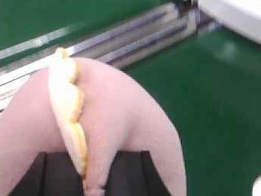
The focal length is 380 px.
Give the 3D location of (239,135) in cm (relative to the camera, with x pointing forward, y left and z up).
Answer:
(40.6, -11.1, -3.8)

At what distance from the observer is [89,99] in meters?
0.112

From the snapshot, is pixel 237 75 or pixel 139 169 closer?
pixel 139 169

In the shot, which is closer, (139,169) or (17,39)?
(139,169)

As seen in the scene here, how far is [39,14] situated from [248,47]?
29.6 centimetres

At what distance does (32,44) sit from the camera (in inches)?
19.85

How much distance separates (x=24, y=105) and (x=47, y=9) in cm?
46.6

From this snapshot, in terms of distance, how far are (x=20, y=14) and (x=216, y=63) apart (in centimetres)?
28.8

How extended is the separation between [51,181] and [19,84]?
0.372 m

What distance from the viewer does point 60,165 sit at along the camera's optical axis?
10.2 cm

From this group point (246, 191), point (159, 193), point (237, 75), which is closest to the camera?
point (159, 193)

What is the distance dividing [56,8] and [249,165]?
1.155 feet

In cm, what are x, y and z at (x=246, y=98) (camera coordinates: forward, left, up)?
(44.2, -12.9, -0.1)

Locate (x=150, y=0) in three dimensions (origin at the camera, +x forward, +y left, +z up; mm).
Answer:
(583, -31, 151)

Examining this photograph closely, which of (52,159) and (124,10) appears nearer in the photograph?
(52,159)

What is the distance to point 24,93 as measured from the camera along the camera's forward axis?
0.406ft

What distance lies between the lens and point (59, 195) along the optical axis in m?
0.091

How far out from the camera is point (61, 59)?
12.3 cm

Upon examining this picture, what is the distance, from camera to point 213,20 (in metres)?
0.549

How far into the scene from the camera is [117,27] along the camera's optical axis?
1.749ft

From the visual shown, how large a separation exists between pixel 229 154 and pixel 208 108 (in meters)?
0.061

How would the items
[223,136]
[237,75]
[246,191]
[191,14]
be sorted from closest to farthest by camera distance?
1. [246,191]
2. [223,136]
3. [237,75]
4. [191,14]

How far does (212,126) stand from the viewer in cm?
41.3
